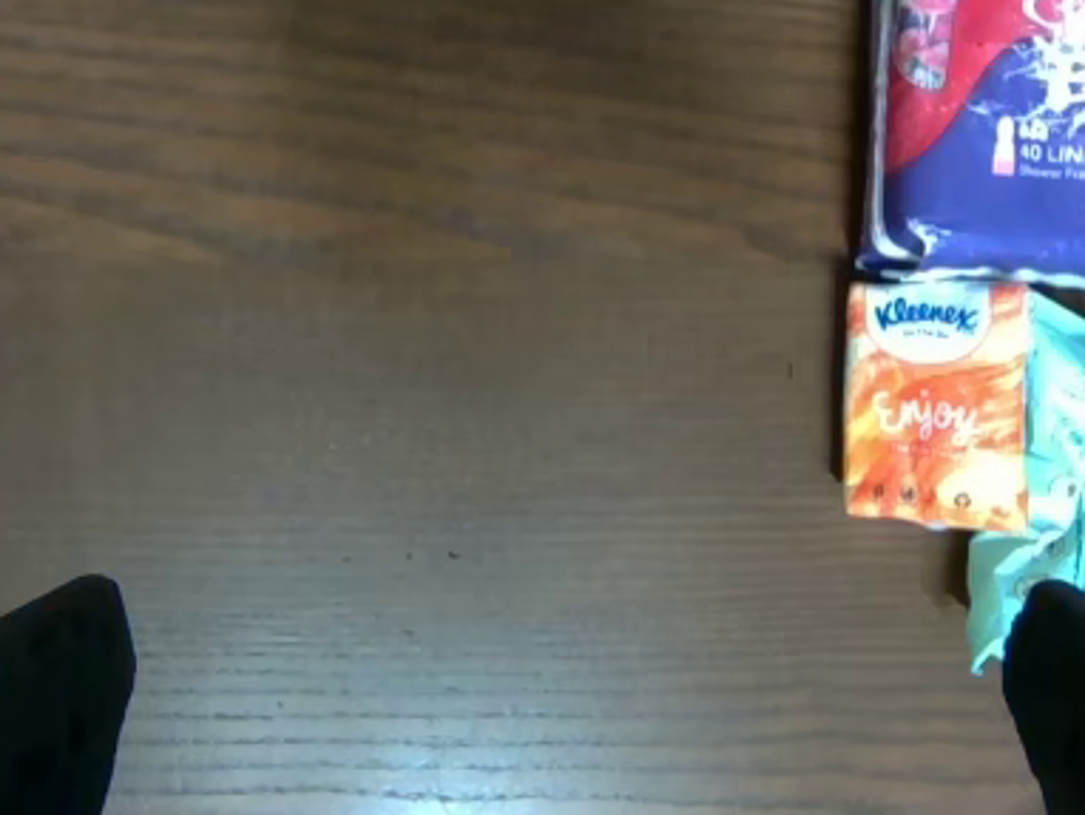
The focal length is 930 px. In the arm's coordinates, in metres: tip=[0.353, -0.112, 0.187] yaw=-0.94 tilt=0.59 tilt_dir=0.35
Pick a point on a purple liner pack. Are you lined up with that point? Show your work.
Purple liner pack: at (1083, 78)
Where the gripper would land: (445, 484)
Gap right in the picture ~ 0.176 m
Gap up in the picture ~ 0.119 m
Picture right, in the arm's axes = (cos(yaw), sin(yaw)) = (cos(-0.94), sin(-0.94)) = (0.590, -0.808)
Picture up, in the arm's axes = (-sin(yaw), cos(yaw)) = (0.808, 0.590)
Move = gap right * picture right + gap up * picture up = 0.176 * (0.590, -0.808) + 0.119 * (0.808, 0.590) = (0.200, -0.072) m
Goal = tip + move = (0.353, -0.112) + (0.200, -0.072) = (0.553, -0.184) m
Length of the move = sqrt(0.200**2 + (-0.072)**2) = 0.213 m
Lined up (within 0.02 m)? 0.213 >= 0.02, so no
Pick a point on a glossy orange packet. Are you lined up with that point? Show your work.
Glossy orange packet: at (938, 333)
Where the gripper would land: (445, 484)
Gap right in the picture ~ 0.146 m
Gap up in the picture ~ 0.047 m
Picture right, in the arm's axes = (cos(yaw), sin(yaw)) = (cos(-0.94), sin(-0.94)) = (0.590, -0.808)
Picture up, in the arm's axes = (-sin(yaw), cos(yaw)) = (0.808, 0.590)
Move = gap right * picture right + gap up * picture up = 0.146 * (0.590, -0.808) + 0.047 * (0.808, 0.590) = (0.124, -0.090) m
Goal = tip + move = (0.353, -0.112) + (0.124, -0.090) = (0.477, -0.202) m
Length of the move = sqrt(0.124**2 + (-0.090)**2) = 0.153 m
Lined up (within 0.02 m)? 0.153 >= 0.02, so no
